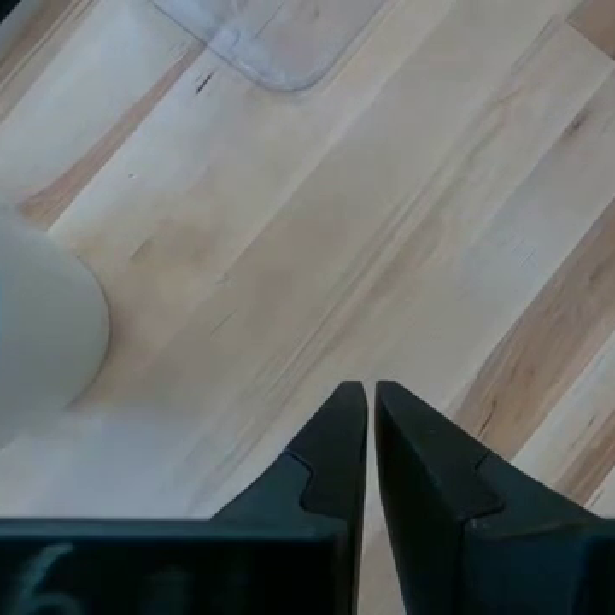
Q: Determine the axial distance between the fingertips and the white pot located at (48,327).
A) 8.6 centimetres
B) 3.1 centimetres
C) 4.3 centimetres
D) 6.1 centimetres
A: A
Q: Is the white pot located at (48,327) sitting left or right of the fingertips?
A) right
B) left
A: B
